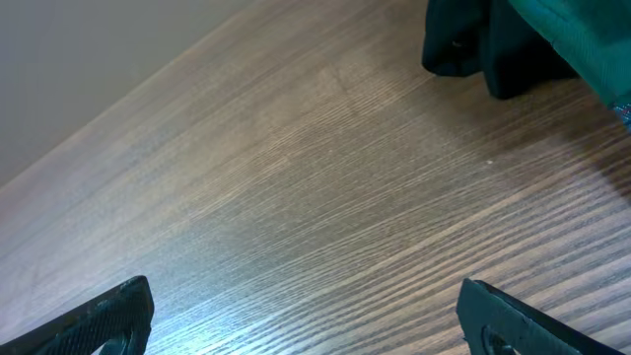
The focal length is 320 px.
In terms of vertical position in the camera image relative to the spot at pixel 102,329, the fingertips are further up.
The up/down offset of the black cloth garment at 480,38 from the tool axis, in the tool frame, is 6.7 centimetres up.
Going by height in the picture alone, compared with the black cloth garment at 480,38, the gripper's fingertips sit lower.
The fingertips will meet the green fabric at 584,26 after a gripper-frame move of 12.0 centimetres to the right, 7.4 centimetres up and 8.5 centimetres forward.
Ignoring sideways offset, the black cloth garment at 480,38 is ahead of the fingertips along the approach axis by 17.0 centimetres.
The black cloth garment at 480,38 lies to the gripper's right.
